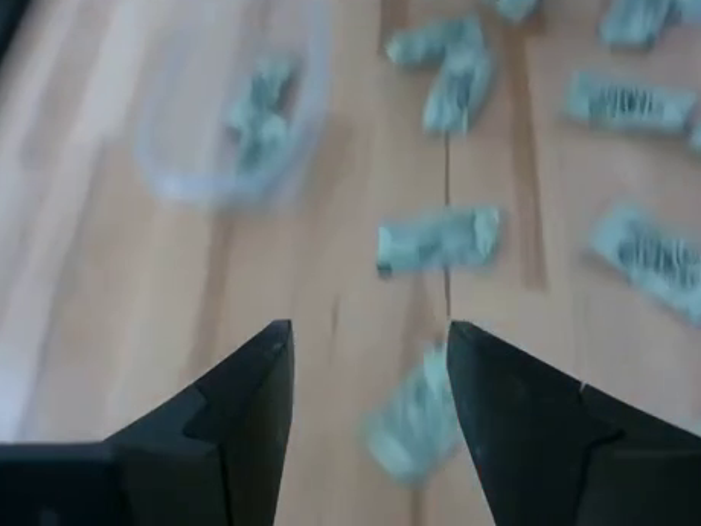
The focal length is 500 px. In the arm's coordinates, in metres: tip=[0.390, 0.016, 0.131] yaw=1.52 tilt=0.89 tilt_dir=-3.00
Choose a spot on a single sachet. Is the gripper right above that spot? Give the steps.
Single sachet: at (412, 416)
Where the gripper would land: (416, 436)
Offset right in the picture ≈ -0.001 m
Offset up in the picture ≈ 0.008 m
Picture right, in the arm's axes = (cos(yaw), sin(yaw)) = (cos(1.52), sin(1.52)) = (0.051, 0.999)
Picture up, in the arm's axes = (-sin(yaw), cos(yaw)) = (-0.999, 0.051)
Move = offset right × picture right + offset up × picture up = -0.001 × (0.051, 0.999) + 0.008 × (-0.999, 0.051) = (-0.008, -0.001) m
New position = tip + move = (0.390, 0.016) + (-0.008, -0.001) = (0.382, 0.015) m
Distance to move = √((-0.008)² + (-0.001)²) = 0.008 m
Lined up (within 0.02 m)? 0.008 < 0.02, so yes
